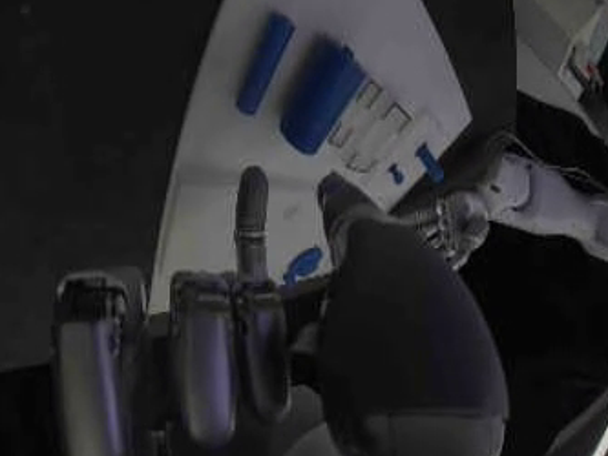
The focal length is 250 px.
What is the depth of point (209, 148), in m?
0.158
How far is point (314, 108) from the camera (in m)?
0.147
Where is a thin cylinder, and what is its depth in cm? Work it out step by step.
Position in the image: (262, 62)
Endpoints: (241, 110), (284, 17)
Span in pixels = sqrt((284 - 241)^2 + (110 - 17)^2) = 102 px
Real span: about 5.0 cm
Distance from the camera = focal length * real span / span in pixels = 250 * 5.0 / 102 = 12.3 cm
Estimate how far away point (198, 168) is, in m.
0.166
